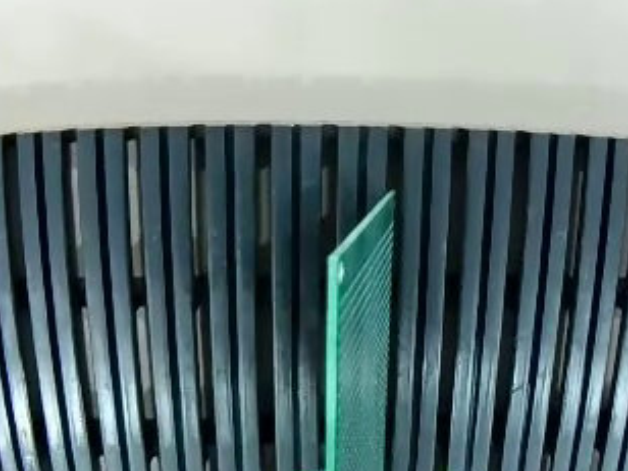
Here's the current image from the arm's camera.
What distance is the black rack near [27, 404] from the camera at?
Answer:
7.3 inches.
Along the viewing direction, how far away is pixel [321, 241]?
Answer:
7.2 inches.
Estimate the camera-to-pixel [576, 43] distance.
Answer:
7.5 inches.
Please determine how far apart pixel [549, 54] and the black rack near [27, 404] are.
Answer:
6.8 inches.
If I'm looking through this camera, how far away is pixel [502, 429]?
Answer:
7.6 inches.
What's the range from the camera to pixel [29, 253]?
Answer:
7.0 inches.
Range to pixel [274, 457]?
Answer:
7.7 inches.
